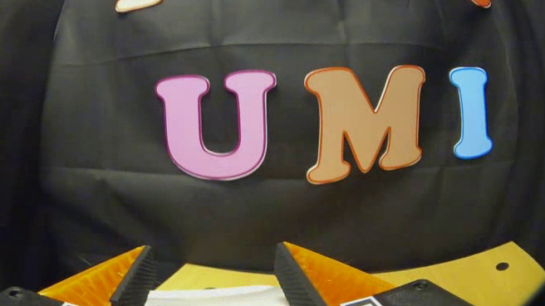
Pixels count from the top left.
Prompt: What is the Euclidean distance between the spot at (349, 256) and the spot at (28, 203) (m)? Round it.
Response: around 0.96m

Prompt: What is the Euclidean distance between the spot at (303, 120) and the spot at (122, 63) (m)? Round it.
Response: around 0.53m

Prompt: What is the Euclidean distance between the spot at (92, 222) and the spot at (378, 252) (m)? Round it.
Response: around 0.87m

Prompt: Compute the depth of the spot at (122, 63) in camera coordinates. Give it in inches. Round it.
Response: around 24in

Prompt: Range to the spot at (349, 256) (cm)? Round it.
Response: around 70cm

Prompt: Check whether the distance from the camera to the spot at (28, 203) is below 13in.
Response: no

